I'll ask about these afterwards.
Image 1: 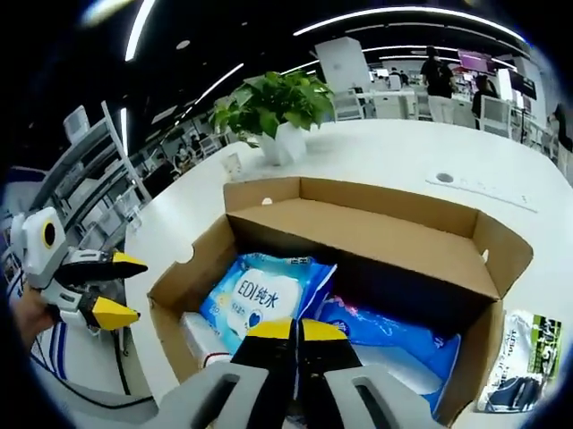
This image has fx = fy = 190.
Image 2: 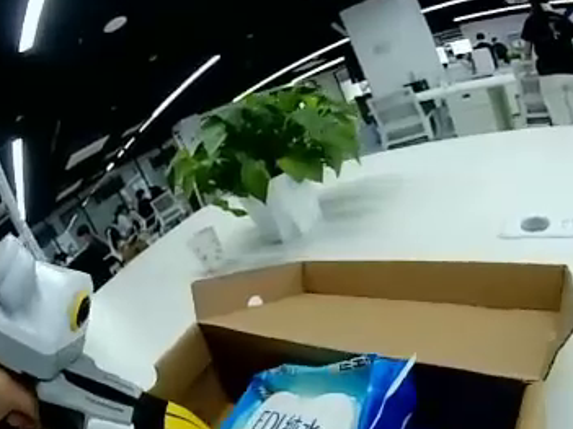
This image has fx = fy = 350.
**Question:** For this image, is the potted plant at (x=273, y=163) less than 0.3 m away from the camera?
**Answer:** Nope

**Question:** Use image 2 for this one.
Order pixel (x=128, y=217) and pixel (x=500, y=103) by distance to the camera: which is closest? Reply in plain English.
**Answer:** Pixel (x=500, y=103).

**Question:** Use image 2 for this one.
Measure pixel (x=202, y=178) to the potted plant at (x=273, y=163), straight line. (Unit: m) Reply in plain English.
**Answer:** My estimate is 0.136 m.

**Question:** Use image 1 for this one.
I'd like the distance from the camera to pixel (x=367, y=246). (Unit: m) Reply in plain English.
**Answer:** Looks like 0.139 m.

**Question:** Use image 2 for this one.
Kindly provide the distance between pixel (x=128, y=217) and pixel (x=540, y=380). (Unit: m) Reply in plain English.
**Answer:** 6.163 m or so.

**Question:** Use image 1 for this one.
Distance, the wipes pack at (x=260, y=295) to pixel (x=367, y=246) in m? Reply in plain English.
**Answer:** It comes to 0.103 m.

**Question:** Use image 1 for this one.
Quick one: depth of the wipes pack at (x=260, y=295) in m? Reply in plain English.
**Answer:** Somewhere near 0.164 m.

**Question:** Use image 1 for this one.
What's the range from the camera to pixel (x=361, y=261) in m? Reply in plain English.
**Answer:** Close to 0.125 m.

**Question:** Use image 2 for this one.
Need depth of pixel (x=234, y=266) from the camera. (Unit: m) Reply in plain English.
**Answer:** About 0.702 m.

